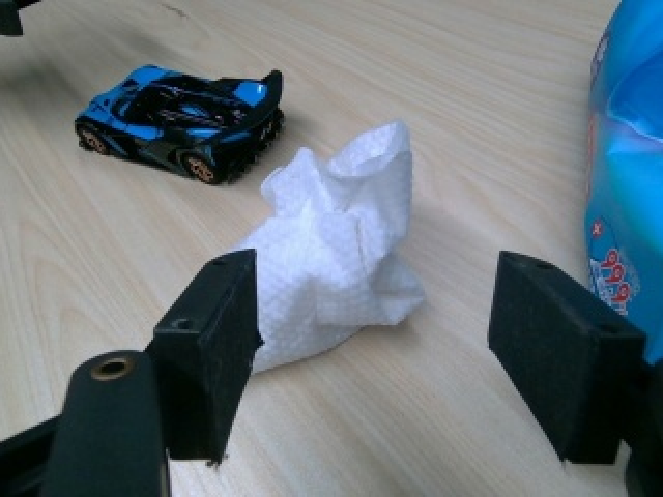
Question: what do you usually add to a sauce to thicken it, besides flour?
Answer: cornstarch mixed with cold water

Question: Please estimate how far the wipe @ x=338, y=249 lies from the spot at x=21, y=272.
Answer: 0.183 meters

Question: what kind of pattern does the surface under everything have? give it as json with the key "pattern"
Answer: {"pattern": "wood grain"}

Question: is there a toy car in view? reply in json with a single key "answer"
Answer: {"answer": "yes"}

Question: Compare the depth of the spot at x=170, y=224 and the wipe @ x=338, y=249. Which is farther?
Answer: The spot at x=170, y=224.

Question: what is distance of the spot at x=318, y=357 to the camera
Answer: Looks like 0.178 meters.

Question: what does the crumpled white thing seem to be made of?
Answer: it looks like soft paper towel or a cloth-like wipe.

